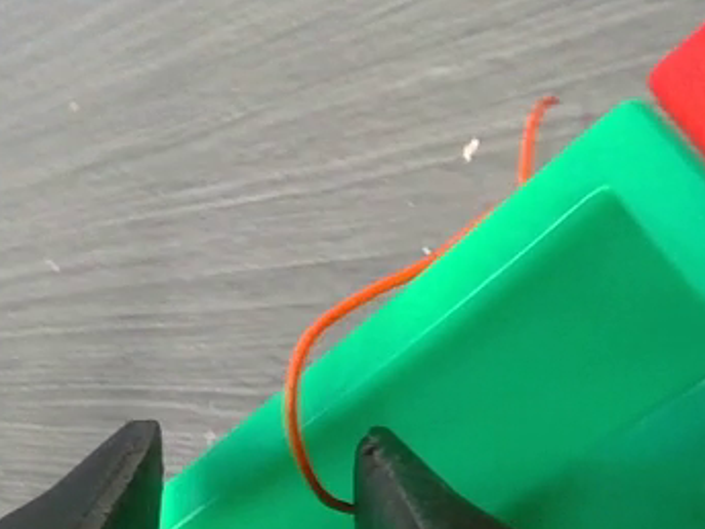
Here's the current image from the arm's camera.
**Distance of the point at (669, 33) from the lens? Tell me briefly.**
The camera is separated from the point at (669, 33) by 211 mm.

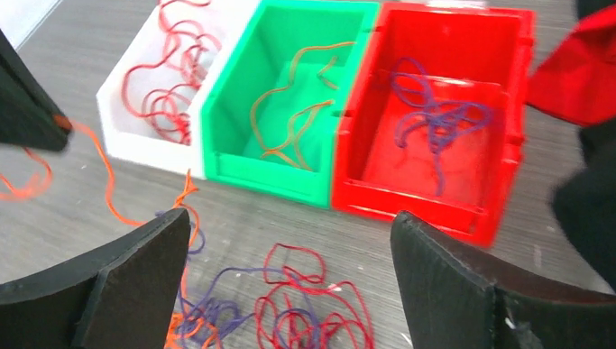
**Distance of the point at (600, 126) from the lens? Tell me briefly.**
The camera is separated from the point at (600, 126) by 314 mm.

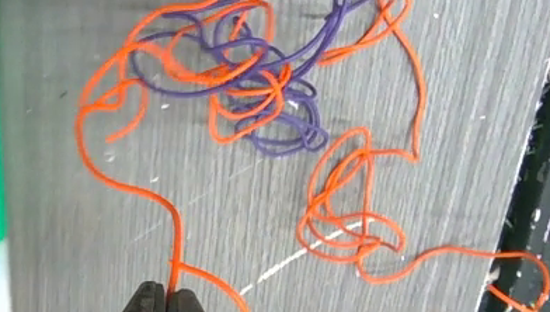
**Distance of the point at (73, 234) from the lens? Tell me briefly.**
The camera is separated from the point at (73, 234) by 279 mm.

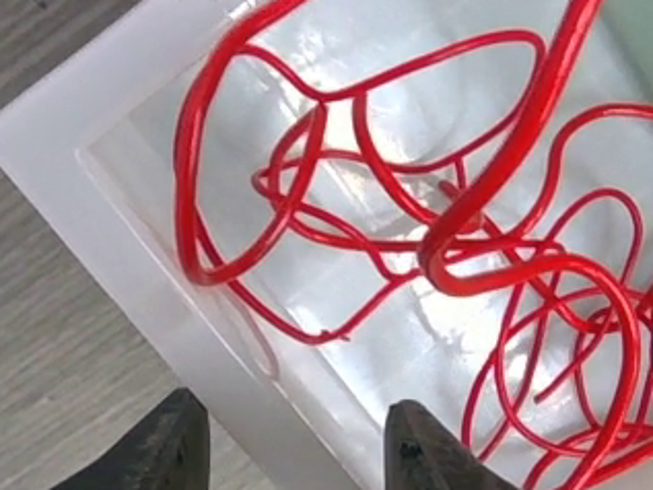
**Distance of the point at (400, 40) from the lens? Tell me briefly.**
The camera is separated from the point at (400, 40) by 199 mm.

